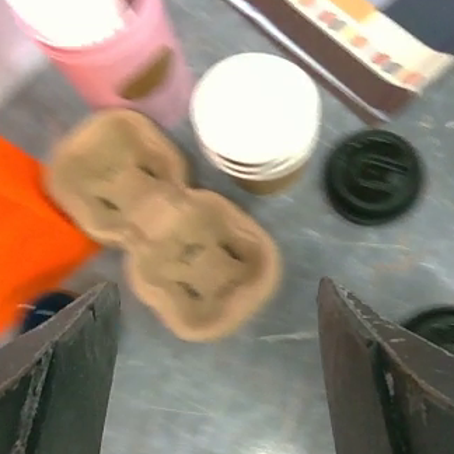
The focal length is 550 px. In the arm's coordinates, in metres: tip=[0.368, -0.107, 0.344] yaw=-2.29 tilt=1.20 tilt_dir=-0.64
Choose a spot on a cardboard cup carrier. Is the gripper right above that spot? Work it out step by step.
Cardboard cup carrier: at (174, 234)
Spot straight below the gripper: (306, 364)
Error right in the picture ≈ -0.095 m
Error up in the picture ≈ 0.100 m
Picture right, in the arm's axes = (cos(yaw), sin(yaw)) = (cos(-2.29), sin(-2.29)) = (-0.659, -0.752)
Picture up, in the arm's axes = (-sin(yaw), cos(yaw)) = (0.752, -0.659)
Move = error right × picture right + error up × picture up = -0.095 × (-0.659, -0.752) + 0.100 × (0.752, -0.659) = (0.138, 0.006) m
Target = tip + move = (0.368, -0.107) + (0.138, 0.006) = (0.506, -0.101) m
Distance to move = √(0.138² + 0.006²) = 0.138 m
Lined up (within 0.02 m)? 0.138 ≥ 0.02, so no
